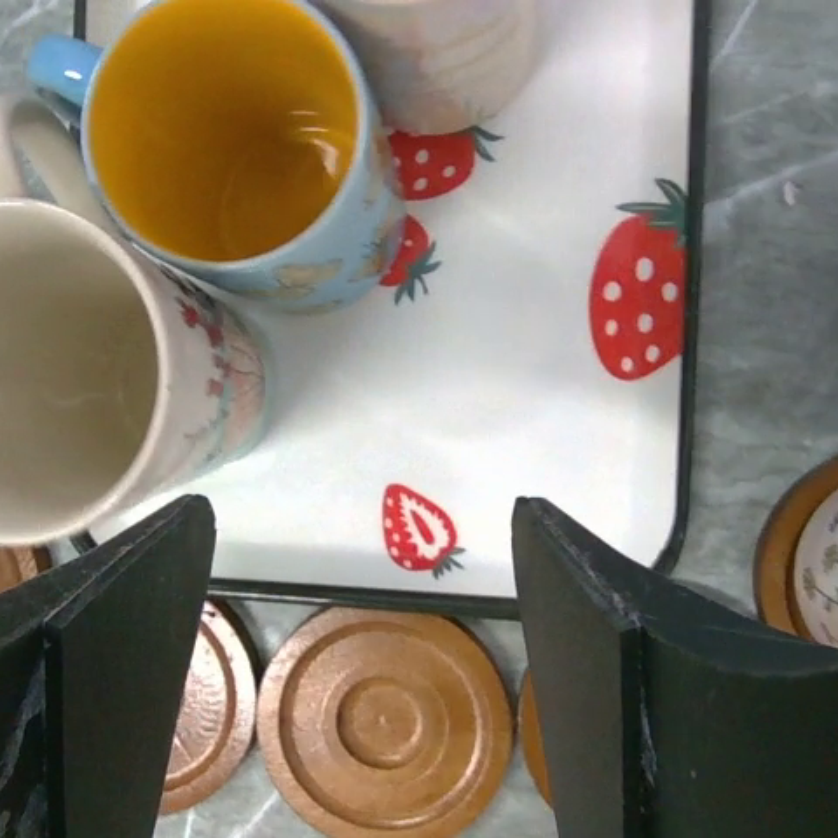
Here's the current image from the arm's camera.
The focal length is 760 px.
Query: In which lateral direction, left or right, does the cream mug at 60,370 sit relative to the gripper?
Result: left
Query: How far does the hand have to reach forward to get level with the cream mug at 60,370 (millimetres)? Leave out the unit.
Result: 103
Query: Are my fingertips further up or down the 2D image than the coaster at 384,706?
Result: up
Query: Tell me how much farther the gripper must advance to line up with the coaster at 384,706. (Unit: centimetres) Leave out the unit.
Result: 3.2
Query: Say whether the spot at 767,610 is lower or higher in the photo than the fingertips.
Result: lower
